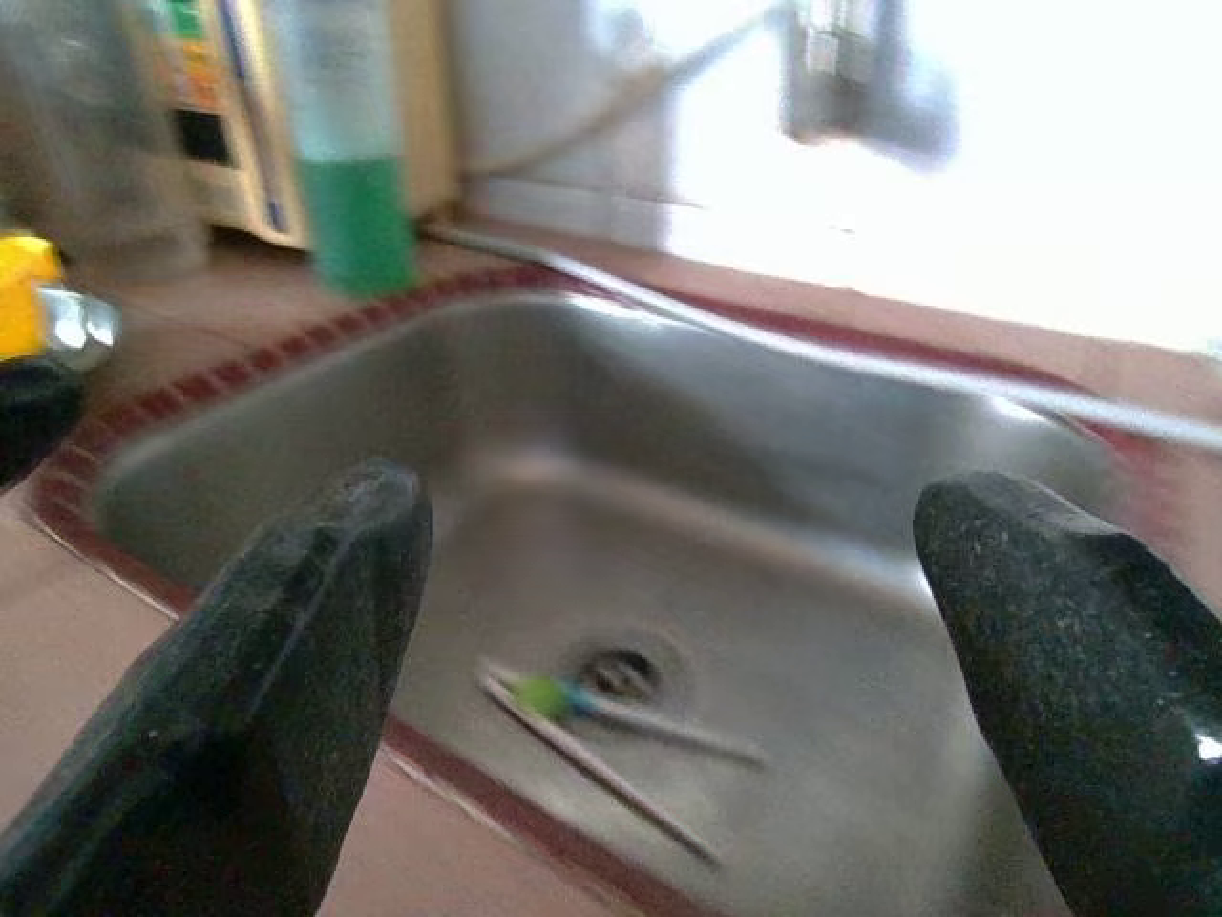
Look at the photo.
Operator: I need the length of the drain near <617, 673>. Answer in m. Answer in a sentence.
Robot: I'd put the drain near <617, 673> at 0.046 metres.
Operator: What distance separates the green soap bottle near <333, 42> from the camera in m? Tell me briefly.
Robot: Maybe 0.395 metres.
